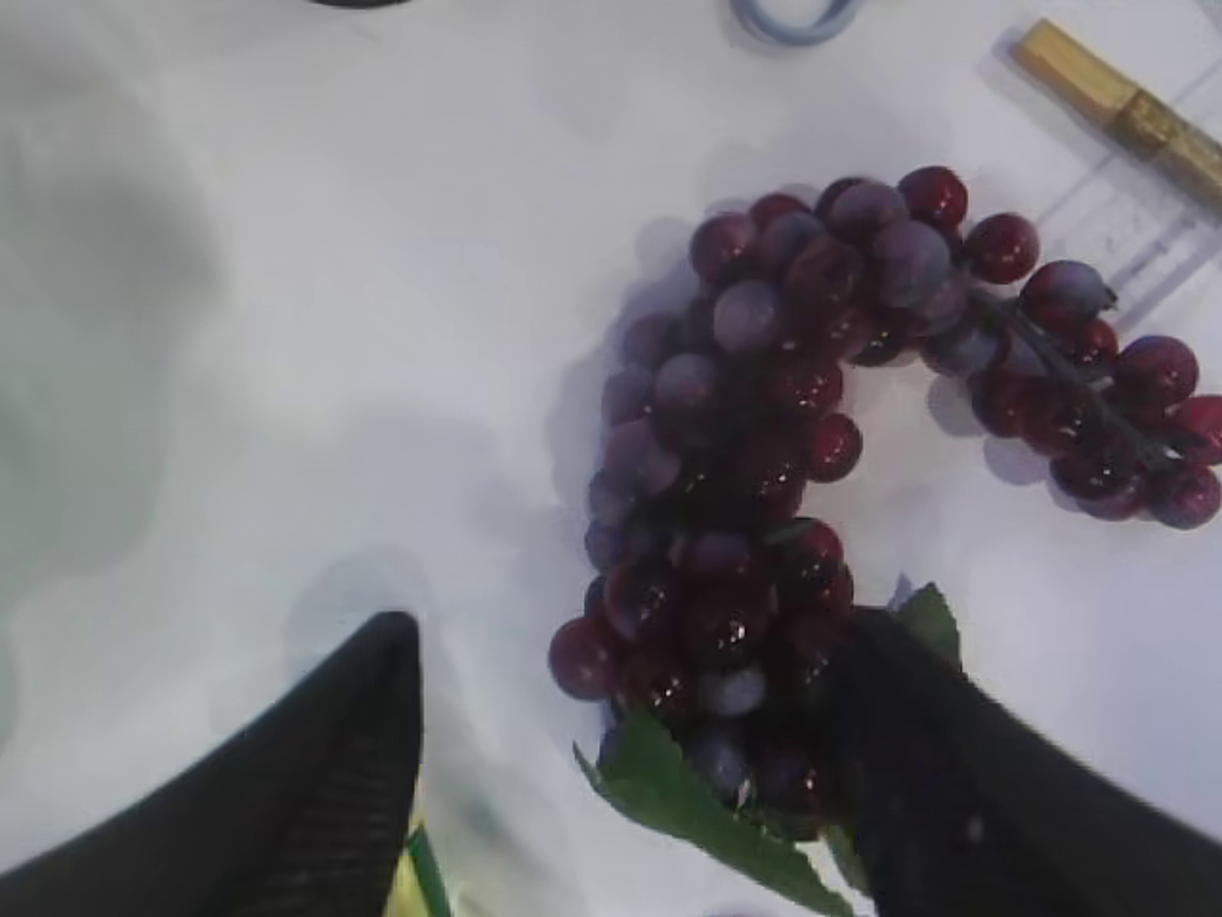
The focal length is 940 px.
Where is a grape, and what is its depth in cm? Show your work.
Position in the image: (1003, 243)
Edge pixels: (967, 249), (1039, 249)
Apparent size = 1039 - 967 = 72 px
Physical size ≈ 1.8 cm
Distance from the camera = focal length · physical size / apparent size = 940 · 1.8 / 72 = 23.5 cm
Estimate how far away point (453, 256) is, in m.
0.268
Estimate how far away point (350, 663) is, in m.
0.101
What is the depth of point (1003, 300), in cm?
24.4
